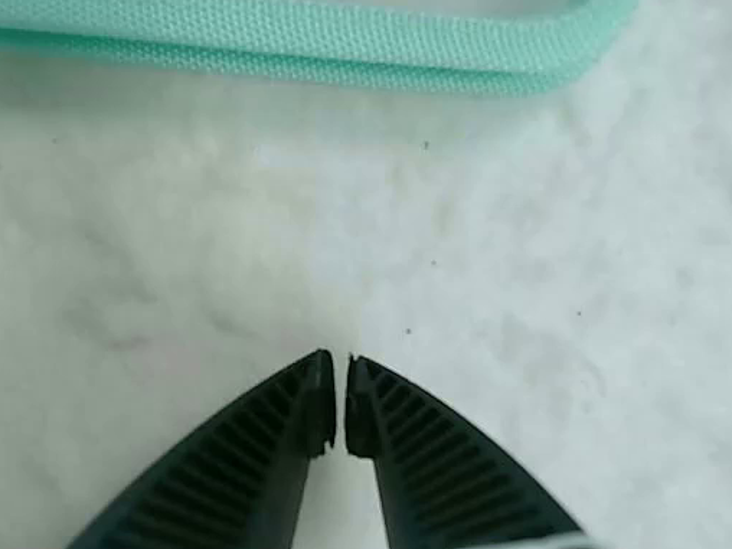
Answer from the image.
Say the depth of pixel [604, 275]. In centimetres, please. The depth is 15.2 centimetres.
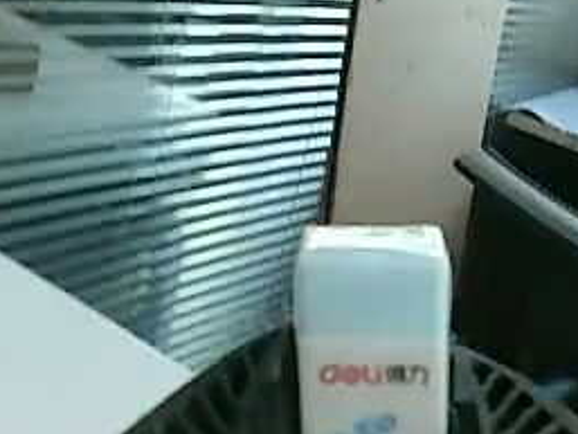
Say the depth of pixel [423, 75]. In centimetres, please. The depth is 127.7 centimetres.
